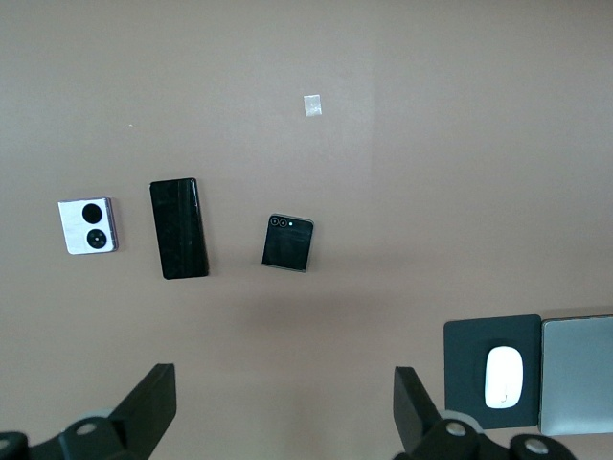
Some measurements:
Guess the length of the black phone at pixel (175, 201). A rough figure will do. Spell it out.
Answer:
Fifteen centimetres.
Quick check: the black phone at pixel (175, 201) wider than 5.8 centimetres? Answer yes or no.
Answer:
Yes.
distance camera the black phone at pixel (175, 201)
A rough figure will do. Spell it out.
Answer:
Fifty-seven centimetres.
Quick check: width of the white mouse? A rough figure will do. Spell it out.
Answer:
Six centimetres.
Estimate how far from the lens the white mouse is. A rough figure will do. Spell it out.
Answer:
Sixty-one centimetres.
